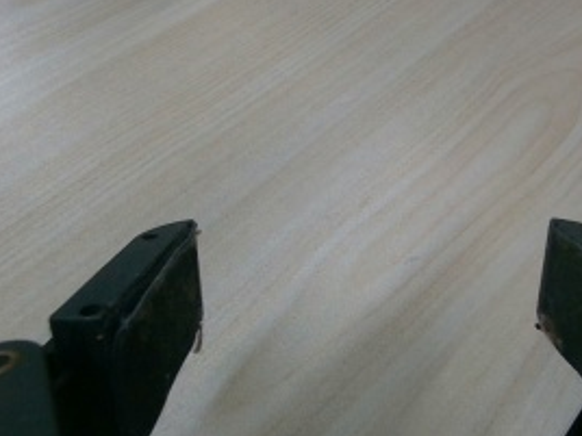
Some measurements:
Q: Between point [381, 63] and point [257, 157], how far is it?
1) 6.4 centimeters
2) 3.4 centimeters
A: 1) 6.4 centimeters
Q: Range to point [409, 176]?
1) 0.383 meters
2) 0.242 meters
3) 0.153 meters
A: 3) 0.153 meters
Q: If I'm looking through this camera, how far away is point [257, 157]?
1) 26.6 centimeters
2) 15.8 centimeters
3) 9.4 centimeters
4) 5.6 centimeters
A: 2) 15.8 centimeters
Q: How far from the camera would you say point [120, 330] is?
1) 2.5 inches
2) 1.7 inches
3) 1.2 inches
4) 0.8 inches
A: 1) 2.5 inches
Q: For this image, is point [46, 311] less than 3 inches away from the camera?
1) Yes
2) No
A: 2) No
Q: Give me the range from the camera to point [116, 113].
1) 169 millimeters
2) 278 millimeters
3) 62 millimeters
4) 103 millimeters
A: 1) 169 millimeters
